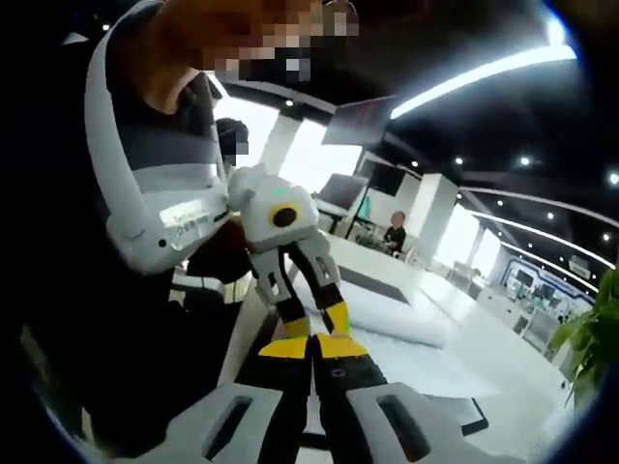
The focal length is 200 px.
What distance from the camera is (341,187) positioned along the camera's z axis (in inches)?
50.15

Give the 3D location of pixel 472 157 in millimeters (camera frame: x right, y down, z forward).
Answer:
(3048, -1554, 2802)

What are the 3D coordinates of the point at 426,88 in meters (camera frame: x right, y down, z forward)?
(1.333, -1.768, 1.651)

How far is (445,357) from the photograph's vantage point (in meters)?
0.296

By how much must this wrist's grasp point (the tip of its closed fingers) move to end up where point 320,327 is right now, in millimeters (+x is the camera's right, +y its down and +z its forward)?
(1, 80, 164)

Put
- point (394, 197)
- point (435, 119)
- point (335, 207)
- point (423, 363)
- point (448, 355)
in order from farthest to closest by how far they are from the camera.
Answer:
point (394, 197), point (435, 119), point (335, 207), point (448, 355), point (423, 363)

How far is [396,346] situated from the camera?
29.9cm

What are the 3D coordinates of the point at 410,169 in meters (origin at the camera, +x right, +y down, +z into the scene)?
(2.632, -1.852, 4.864)

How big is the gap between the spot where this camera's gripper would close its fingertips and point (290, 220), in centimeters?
13.0

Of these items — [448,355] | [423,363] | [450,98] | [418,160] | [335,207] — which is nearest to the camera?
[423,363]

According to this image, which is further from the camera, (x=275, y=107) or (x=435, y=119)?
(x=275, y=107)

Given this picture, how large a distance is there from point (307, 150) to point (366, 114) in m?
3.875

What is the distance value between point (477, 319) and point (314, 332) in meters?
0.775

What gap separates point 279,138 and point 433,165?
3839mm

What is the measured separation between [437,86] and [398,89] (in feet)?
3.431

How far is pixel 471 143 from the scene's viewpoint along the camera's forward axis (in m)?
2.486

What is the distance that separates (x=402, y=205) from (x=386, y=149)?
1.540 meters

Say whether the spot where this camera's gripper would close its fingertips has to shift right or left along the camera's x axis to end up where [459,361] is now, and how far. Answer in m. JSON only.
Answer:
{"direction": "right", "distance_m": 0.296}

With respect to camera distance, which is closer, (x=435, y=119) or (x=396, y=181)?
(x=396, y=181)

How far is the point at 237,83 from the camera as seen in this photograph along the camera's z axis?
3.585 meters

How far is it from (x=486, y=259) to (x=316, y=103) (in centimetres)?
638.9

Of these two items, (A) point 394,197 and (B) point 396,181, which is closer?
(B) point 396,181

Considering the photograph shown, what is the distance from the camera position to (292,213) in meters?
0.225

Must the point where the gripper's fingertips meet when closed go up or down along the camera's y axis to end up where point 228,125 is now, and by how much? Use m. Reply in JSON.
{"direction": "up", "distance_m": 0.658}

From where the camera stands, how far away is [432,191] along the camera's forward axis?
13.678ft

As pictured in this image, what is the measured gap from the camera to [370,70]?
2168 millimetres

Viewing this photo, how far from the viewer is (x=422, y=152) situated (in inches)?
150.20
